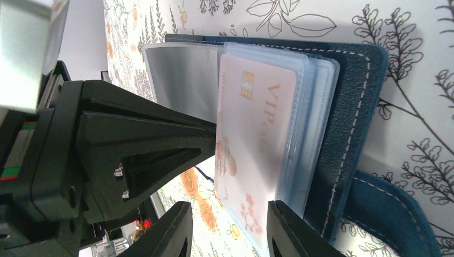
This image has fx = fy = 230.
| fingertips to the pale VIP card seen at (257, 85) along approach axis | 2.4 cm |
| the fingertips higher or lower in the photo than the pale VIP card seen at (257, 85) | lower |
